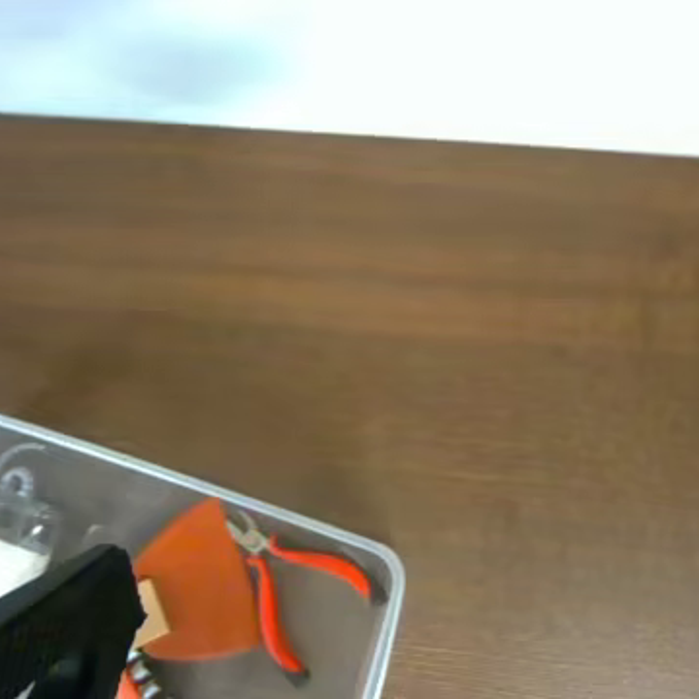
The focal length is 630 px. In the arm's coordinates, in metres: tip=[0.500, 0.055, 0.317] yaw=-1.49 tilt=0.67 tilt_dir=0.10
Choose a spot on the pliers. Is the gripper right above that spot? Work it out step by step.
Pliers: pixel (253, 540)
Spot straight below the gripper: (439, 522)
Offset right in the image ≈ -0.121 m
Offset up in the image ≈ -0.012 m
Image right, in the arm's axes = (cos(yaw), sin(yaw)) = (cos(-1.49), sin(-1.49)) = (0.081, -0.997)
Image up, in the arm's axes = (-sin(yaw), cos(yaw)) = (0.997, 0.081)
Move = offset right · image right + offset up · image up = -0.121 · (0.081, -0.997) + (-0.012) · (0.997, 0.081) = (-0.022, 0.120) m
New position = tip + move = (0.500, 0.055) + (-0.022, 0.120) = (0.478, 0.175) m
Distance to move = √((-0.022)² + 0.120²) = 0.122 m
Lined up (within 0.02 m)? 0.122 ≥ 0.02, so no
